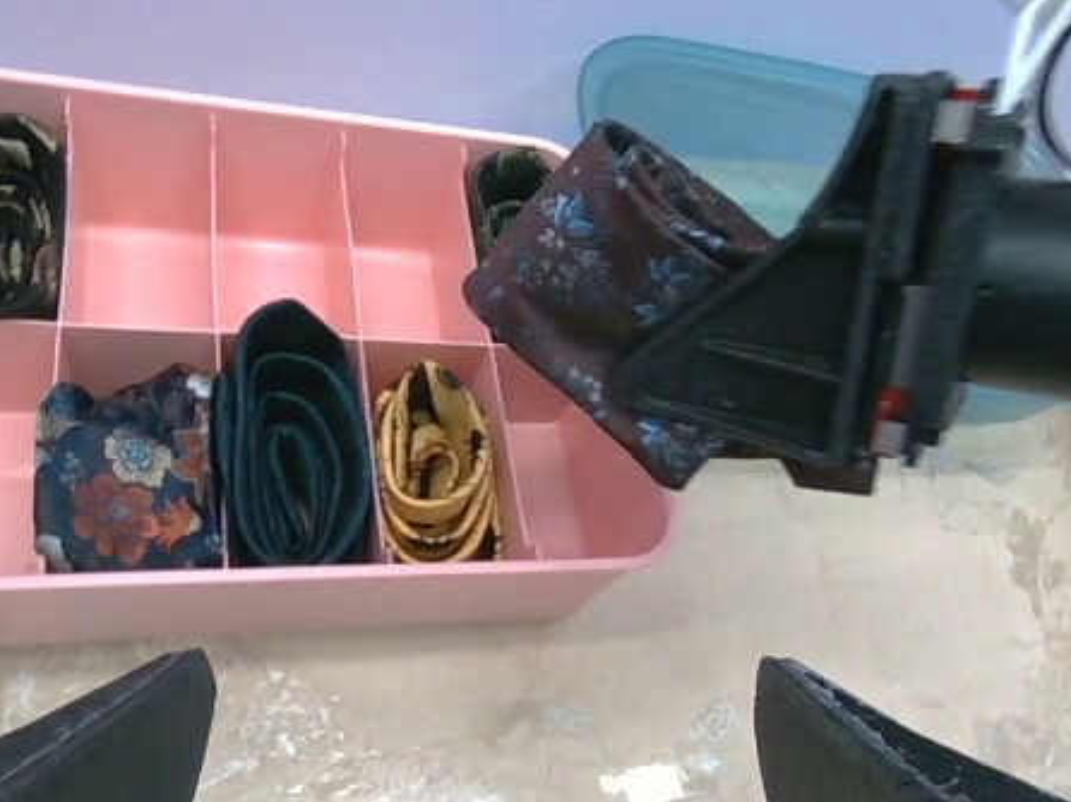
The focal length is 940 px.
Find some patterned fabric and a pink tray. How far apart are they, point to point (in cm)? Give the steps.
Patterned fabric: at (123, 467), depth: about 33.9 cm
Pink tray: at (214, 205), depth: about 45.4 cm
Gap in the image plane: about 13.5 cm
Depth gap = 45.4 - 33.9 = 11.5 cm
Straight-line distance = sqrt(gap in the image plane^2 + depth gap^2) = sqrt(13.5^2 + 11.5^2) = 17.7 cm
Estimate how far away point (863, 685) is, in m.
0.489
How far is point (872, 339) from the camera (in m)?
0.249
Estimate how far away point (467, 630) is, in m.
0.434
